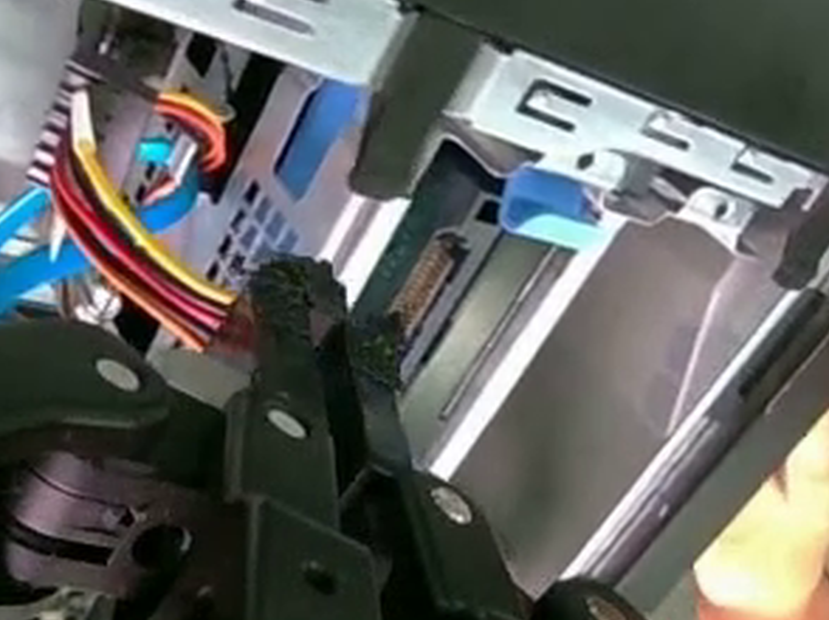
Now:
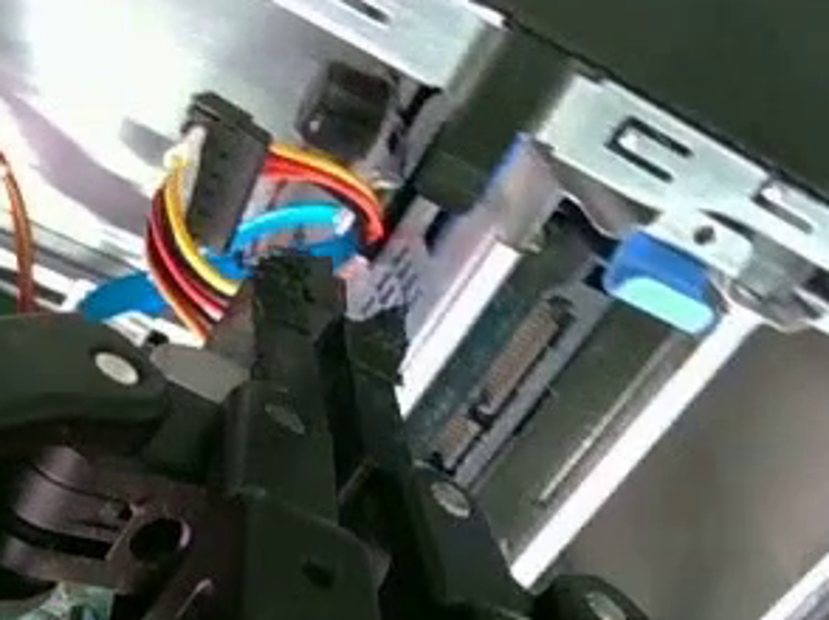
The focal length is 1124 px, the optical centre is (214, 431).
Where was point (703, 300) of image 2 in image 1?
[583, 216]
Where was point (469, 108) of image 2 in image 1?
[390, 96]
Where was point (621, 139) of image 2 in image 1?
[530, 101]
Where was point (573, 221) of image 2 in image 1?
[455, 159]
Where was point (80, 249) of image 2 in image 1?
out of view
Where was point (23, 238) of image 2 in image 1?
out of view
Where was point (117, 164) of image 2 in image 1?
out of view
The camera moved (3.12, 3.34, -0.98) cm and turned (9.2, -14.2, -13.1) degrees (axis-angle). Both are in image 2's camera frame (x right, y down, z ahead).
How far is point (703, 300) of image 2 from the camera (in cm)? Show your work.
Match in image 1: (583, 216)
Lens distortion: small
With the camera's turn undone = (583, 216) rotated by (-9.2, 14.2, 13.1) degrees = (942, 516)
Parallax in x = 942 - 703 = 239 px
Pixels from centre = 942 - 214 = 728 px
Depth = (focal length * move right - pixels from centre * move ahead) / parallax = (1124 * 3.12 - 728 * (-0.98)) / 239 = (3506.88 - (-713.44)) / 239 = 4220.32 / 239 = 17.7 cm
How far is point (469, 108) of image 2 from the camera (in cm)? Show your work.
Match in image 1: (390, 96)
Lens distortion: small
With the camera's turn undone = (390, 96) rotated by (-9.2, 14.2, 13.1) degrees = (737, 349)
Parallax in x = 737 - 469 = 268 px
Pixels from centre = 737 - 214 = 523 px
Depth = (focal length * move right - pixels from centre * move ahead) / parallax = (1124 * 3.12 - 523 * (-0.98)) / 268 = (3506.88 - (-512.54)) / 268 = 4019.42 / 268 = 15.0 cm
